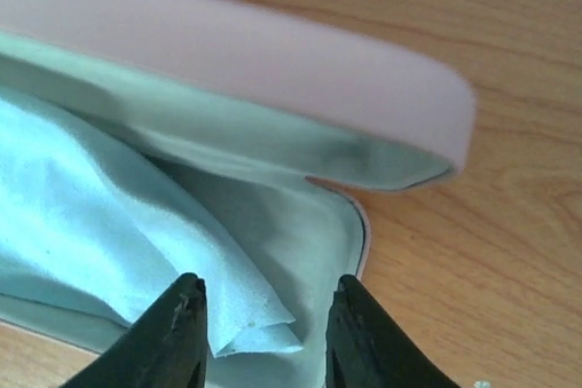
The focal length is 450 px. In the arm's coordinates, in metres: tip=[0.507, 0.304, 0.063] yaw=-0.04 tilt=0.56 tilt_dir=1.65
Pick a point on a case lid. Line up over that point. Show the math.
Case lid: pixel (391, 111)
Spot straight below the gripper: (280, 254)
Error right in the picture ≈ 0.020 m
Error up in the picture ≈ 0.034 m
Picture right, in the arm's axes = (cos(yaw), sin(yaw)) = (cos(-0.04), sin(-0.04)) = (0.999, -0.040)
Picture up, in the arm's axes = (-sin(yaw), cos(yaw)) = (0.040, 0.999)
Move = error right × picture right + error up × picture up = 0.020 × (0.999, -0.040) + 0.034 × (0.040, 0.999) = (0.021, 0.033) m
Goal = tip + move = (0.507, 0.304) + (0.021, 0.033) = (0.528, 0.337) m
Length of the move = √(0.021² + 0.033²) = 0.039 m
Lined up already (within 0.02 m)? 0.039 ≥ 0.02, so no
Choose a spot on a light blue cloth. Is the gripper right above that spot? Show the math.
Light blue cloth: pixel (31, 206)
Spot straight below the gripper: (280, 254)
Error right in the picture ≈ -0.078 m
Error up in the picture ≈ 0.015 m
Picture right, in the arm's axes = (cos(yaw), sin(yaw)) = (cos(-0.04), sin(-0.04)) = (0.999, -0.040)
Picture up, in the arm's axes = (-sin(yaw), cos(yaw)) = (0.040, 0.999)
Move = error right × picture right + error up × picture up = -0.078 × (0.999, -0.040) + 0.015 × (0.040, 0.999) = (-0.077, 0.018) m
Goal = tip + move = (0.507, 0.304) + (-0.077, 0.018) = (0.430, 0.322) m
Length of the move = √((-0.077)² + 0.018²) = 0.079 m
Lined up (within 0.02 m)? 0.079 ≥ 0.02, so no
